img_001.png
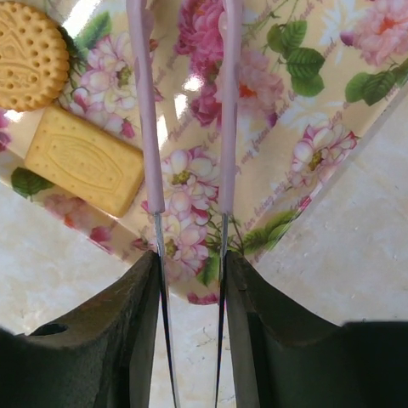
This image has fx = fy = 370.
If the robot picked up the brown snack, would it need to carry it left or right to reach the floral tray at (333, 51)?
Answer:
right
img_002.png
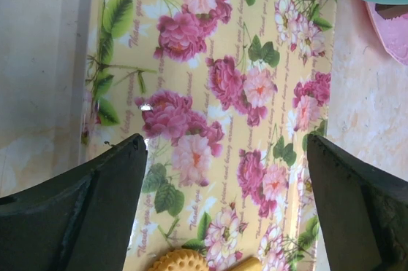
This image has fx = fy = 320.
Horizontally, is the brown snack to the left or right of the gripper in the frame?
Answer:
left
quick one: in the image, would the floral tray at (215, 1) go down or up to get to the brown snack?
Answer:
down
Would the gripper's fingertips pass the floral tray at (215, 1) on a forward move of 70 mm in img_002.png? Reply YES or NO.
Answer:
NO
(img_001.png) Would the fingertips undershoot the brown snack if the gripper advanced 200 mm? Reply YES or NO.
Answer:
NO
